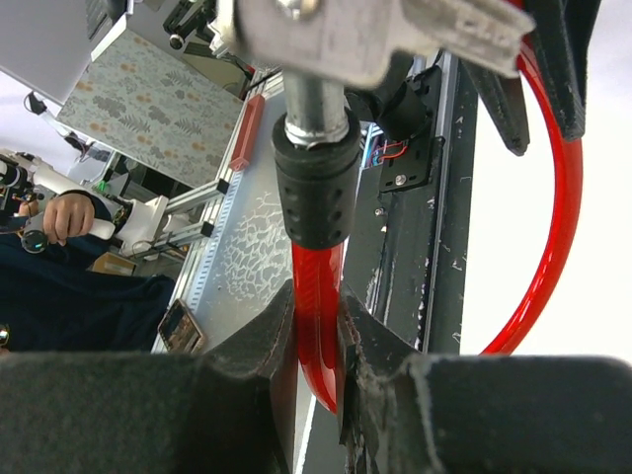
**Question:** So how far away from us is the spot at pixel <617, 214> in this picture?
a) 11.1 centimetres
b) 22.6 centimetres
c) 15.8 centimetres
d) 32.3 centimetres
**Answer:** d

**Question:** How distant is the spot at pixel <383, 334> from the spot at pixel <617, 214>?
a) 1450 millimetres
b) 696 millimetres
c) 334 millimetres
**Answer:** c

